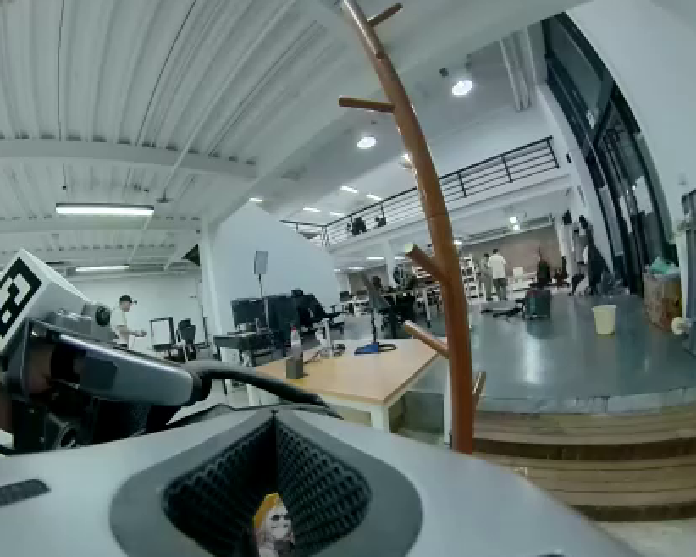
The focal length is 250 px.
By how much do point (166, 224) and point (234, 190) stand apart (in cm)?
152.3

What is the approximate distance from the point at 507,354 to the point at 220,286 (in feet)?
13.603

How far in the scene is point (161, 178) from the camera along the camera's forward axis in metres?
2.452

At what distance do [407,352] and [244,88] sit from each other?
2.307 meters

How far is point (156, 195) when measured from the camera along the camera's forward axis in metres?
2.751

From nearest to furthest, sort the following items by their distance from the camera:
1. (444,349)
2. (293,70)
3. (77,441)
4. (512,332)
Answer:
(77,441) < (444,349) < (293,70) < (512,332)

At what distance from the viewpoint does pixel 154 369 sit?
13.7 cm

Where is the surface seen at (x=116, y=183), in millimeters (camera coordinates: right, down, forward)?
(-2664, -1204, 2149)

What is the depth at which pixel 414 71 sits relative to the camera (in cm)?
176.2

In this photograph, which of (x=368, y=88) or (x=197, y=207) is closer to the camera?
(x=368, y=88)

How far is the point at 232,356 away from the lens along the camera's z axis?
3.464 metres

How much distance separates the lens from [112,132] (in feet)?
4.830

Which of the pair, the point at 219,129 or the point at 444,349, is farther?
the point at 219,129

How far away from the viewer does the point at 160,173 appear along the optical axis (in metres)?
2.348

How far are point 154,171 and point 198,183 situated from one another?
0.647 metres

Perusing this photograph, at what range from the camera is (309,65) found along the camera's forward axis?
1.670m

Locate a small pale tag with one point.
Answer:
(270,527)

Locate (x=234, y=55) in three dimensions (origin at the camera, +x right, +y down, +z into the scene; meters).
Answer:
(-0.688, -1.590, 1.348)
